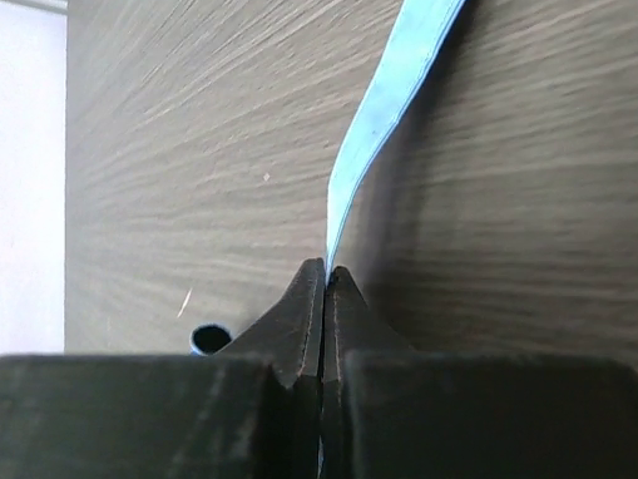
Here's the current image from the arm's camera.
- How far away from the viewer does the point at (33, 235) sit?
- ~646 mm
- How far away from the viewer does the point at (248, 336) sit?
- ~92 mm
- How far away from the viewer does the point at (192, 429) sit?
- ~32 mm
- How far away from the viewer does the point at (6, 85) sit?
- ~623 mm
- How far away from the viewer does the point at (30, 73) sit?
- ~636 mm
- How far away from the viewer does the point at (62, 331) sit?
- ~669 mm
